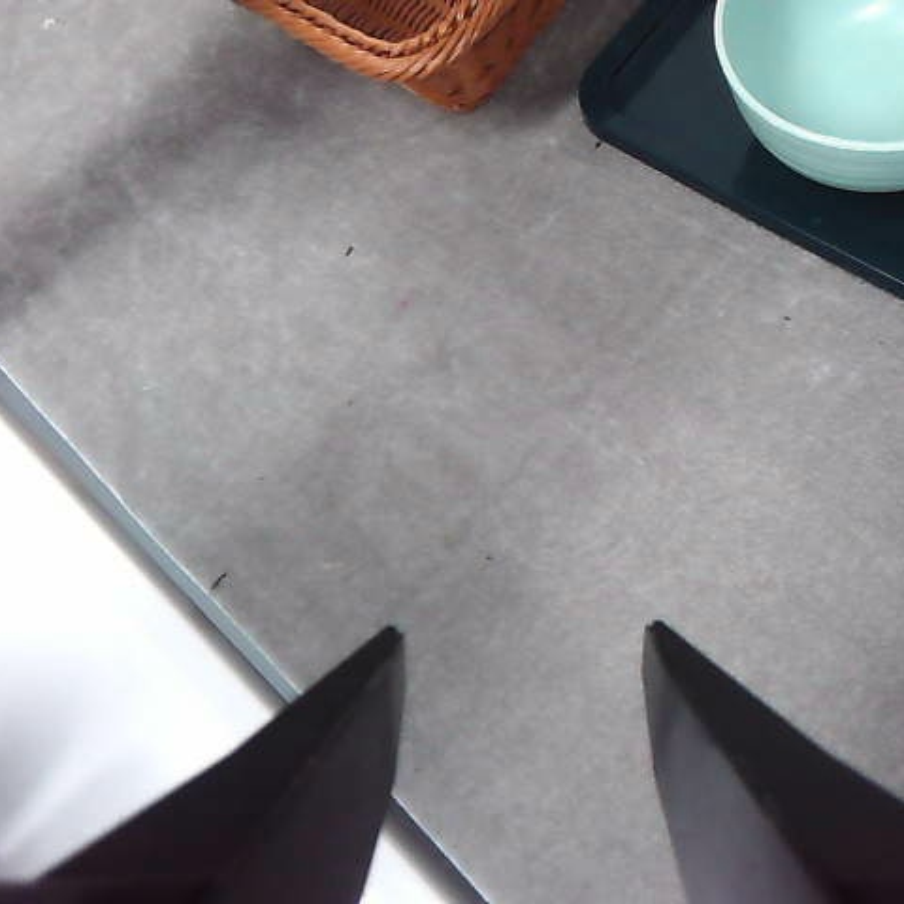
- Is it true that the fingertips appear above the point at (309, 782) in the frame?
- Yes.
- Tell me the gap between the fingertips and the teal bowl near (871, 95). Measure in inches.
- 12.0 inches, roughly.
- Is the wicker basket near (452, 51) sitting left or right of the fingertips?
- Left, as far as I can tell.
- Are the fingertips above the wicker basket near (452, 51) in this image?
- No.
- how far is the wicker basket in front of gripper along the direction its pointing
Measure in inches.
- 10.4 inches ahead.
